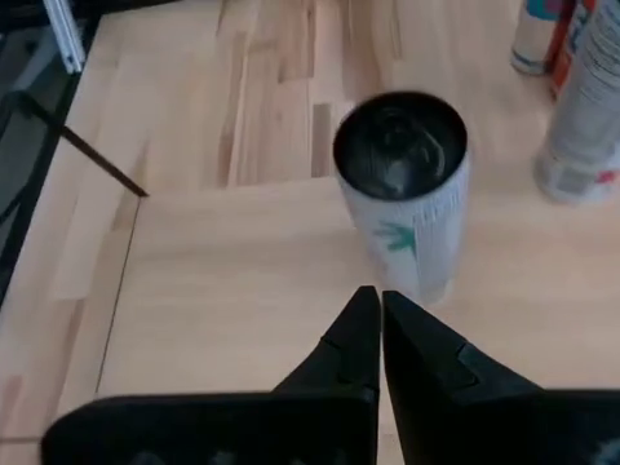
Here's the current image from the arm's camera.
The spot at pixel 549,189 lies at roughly 11.7 in from the camera.
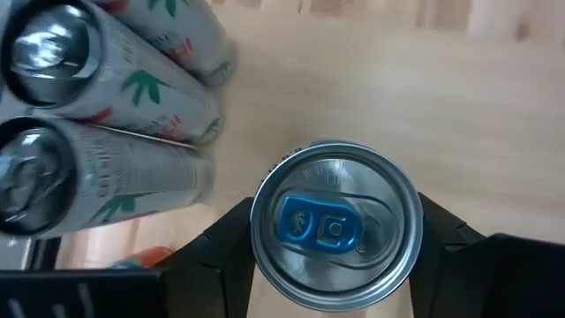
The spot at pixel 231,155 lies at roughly 10.6 in from the camera.
